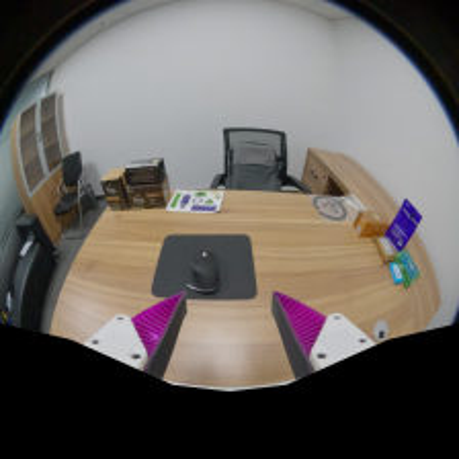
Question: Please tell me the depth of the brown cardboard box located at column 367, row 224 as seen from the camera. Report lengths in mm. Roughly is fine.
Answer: 495

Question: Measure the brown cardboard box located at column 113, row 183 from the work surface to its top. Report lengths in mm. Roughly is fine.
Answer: 151

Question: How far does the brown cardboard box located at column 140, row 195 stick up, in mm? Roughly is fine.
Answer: 88

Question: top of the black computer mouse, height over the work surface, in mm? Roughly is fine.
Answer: 40

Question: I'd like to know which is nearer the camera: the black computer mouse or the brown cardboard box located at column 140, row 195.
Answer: black computer mouse

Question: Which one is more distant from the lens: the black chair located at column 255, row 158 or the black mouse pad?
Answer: black chair

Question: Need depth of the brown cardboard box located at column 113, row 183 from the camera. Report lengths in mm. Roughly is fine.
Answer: 531

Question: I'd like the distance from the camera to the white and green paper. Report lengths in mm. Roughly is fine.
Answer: 664

